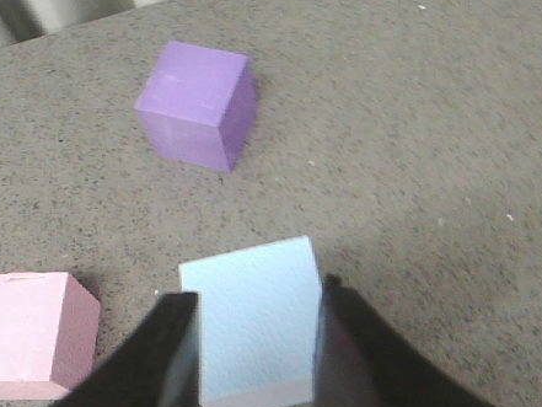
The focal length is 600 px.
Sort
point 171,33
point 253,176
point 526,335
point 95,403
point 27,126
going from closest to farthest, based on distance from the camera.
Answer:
1. point 95,403
2. point 526,335
3. point 253,176
4. point 27,126
5. point 171,33

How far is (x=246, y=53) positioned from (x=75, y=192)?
0.559 ft

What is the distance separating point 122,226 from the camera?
0.415 meters

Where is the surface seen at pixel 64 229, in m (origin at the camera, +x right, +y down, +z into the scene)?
(-0.144, 0.018, 0.418)

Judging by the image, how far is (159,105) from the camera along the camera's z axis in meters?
0.385

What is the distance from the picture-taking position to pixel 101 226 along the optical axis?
416mm

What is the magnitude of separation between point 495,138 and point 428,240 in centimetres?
9.3

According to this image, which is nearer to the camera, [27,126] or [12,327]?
[12,327]

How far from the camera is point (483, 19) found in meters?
0.471

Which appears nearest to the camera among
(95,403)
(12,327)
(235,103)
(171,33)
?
(95,403)

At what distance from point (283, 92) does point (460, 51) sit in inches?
5.41

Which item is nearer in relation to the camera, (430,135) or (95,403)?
(95,403)

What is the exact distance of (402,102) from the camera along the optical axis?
442 millimetres

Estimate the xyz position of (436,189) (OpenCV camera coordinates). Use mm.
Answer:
(111, -9, 408)

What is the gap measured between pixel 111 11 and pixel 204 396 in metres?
0.419

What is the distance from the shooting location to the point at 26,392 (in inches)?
13.37

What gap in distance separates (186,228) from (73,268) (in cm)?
8.0

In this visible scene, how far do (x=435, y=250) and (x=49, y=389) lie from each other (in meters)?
0.244

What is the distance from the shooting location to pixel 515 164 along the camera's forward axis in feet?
1.351

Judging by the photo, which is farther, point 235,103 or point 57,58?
point 57,58

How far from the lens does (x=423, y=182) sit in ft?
1.349

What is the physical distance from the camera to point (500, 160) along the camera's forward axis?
41.4 centimetres

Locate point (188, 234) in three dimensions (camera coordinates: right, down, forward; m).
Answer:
(-0.056, 0.021, 0.408)
